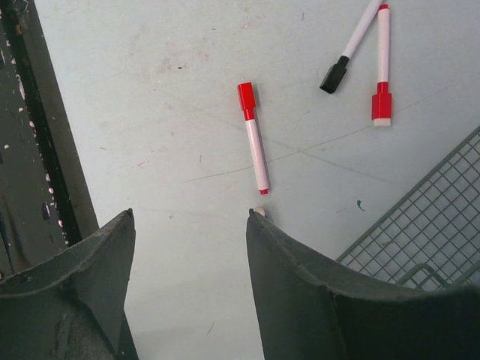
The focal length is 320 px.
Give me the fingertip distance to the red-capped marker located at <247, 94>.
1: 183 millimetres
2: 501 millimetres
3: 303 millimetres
1: 183 millimetres

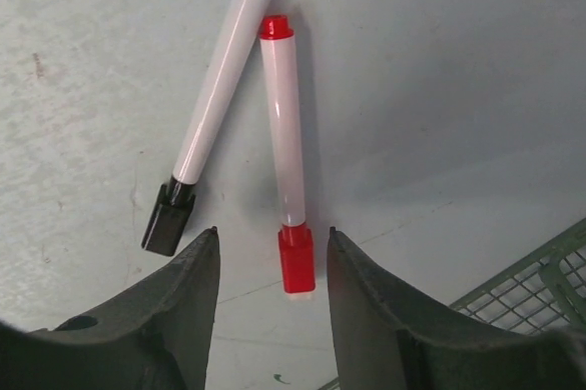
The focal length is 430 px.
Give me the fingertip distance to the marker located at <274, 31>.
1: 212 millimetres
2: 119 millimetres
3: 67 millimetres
3: 67 millimetres

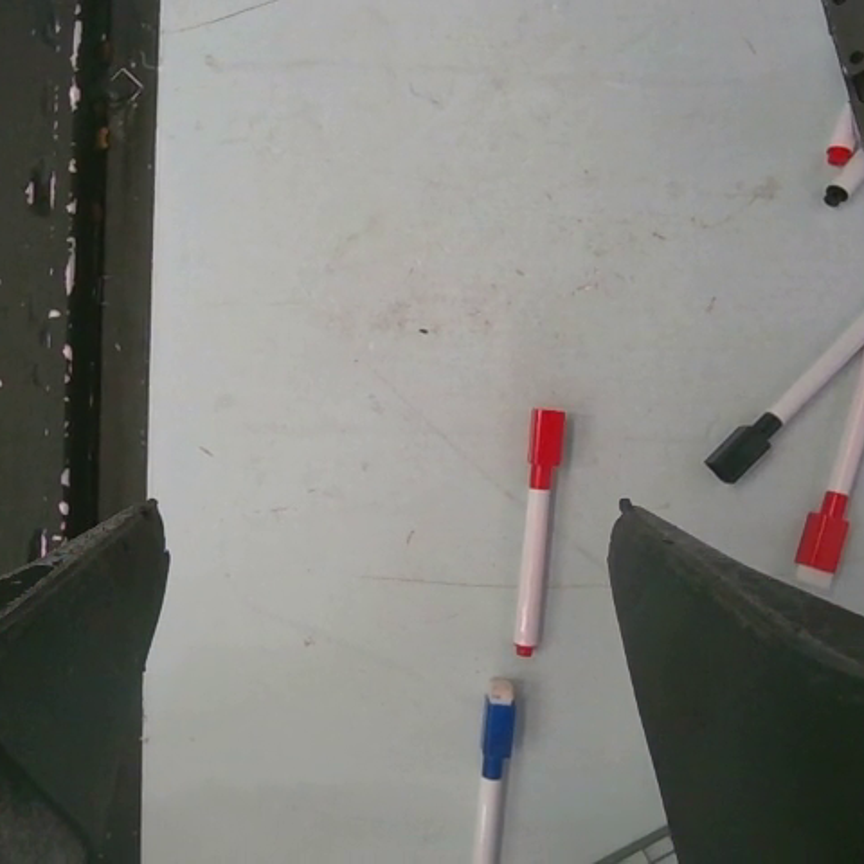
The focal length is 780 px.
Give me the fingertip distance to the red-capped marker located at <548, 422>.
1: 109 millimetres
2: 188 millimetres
2: 188 millimetres

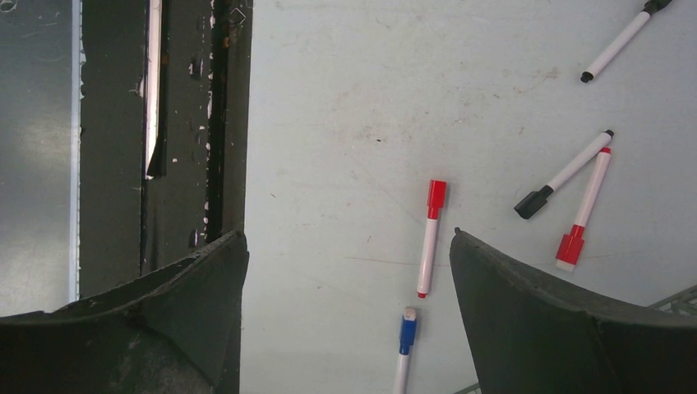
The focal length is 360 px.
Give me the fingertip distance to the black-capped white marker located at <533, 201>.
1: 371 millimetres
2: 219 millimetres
2: 219 millimetres

